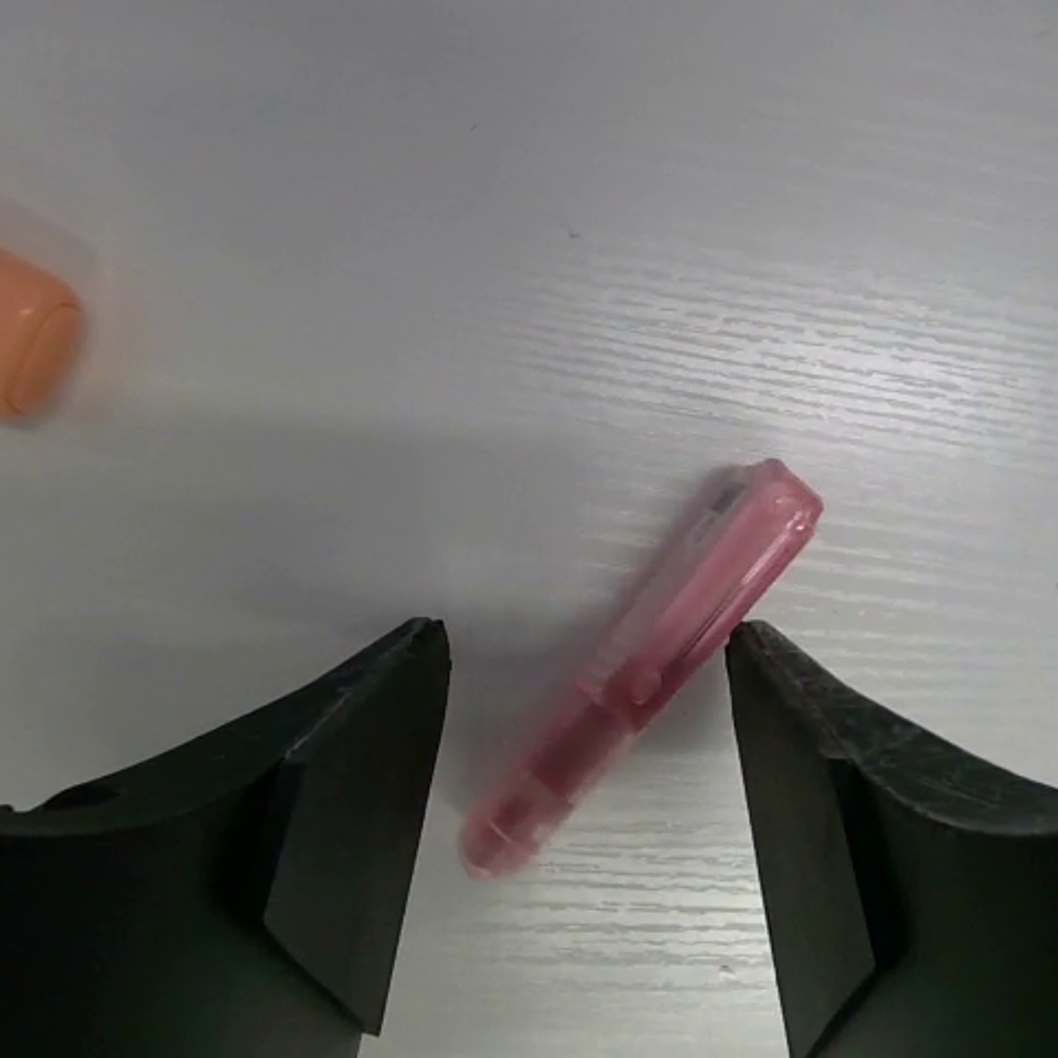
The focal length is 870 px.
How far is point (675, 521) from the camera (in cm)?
15.0
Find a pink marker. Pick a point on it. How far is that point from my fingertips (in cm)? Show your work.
Where the fingertips would meet: at (580, 635), depth ≈ 14.9 cm
Pink marker: at (752, 523), depth ≈ 14.3 cm
Ahead = object depth - fingertip depth = 14.3 - 14.9 = -0.6 cm
Right of the fingertips ≈ 2.9 cm
Down from the fingertips ≈ -1.9 cm
Total distance = √(ahead² + right² + down²) = √((-0.6)² + 2.9² + (-1.9)²) = 3.5 cm
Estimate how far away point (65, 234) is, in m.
0.135
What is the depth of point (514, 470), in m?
0.146
